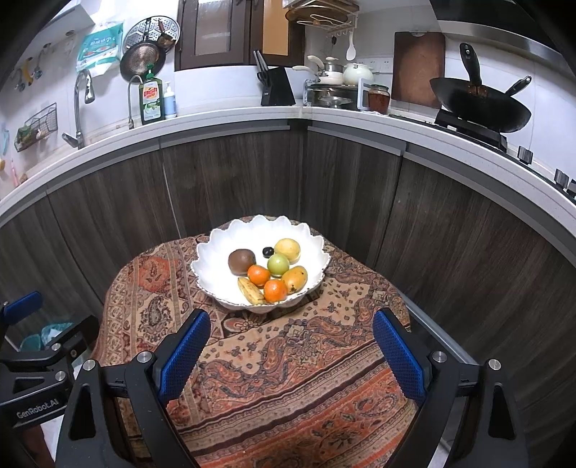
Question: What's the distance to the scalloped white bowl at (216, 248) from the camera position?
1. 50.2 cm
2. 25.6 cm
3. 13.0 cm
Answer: 1

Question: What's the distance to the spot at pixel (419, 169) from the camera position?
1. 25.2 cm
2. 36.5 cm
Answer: 2

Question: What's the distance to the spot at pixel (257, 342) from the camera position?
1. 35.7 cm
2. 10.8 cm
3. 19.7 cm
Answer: 1

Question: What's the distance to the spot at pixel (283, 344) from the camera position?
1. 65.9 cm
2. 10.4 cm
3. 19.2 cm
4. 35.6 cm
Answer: 4

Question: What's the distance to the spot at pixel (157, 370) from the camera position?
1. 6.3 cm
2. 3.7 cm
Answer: 1

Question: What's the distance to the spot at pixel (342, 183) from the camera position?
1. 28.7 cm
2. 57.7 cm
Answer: 2

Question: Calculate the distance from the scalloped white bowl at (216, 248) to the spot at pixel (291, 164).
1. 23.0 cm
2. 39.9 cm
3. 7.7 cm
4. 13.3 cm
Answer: 2

